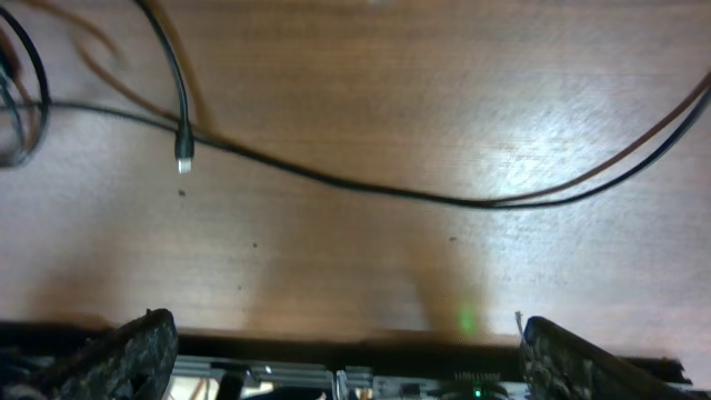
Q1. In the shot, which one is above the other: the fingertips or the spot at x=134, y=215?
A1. The spot at x=134, y=215

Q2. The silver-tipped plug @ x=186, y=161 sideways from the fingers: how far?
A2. Left 10.0 centimeters

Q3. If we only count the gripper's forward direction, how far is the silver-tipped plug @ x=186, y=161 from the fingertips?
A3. 13.3 centimeters

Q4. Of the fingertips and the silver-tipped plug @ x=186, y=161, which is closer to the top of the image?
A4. The silver-tipped plug @ x=186, y=161

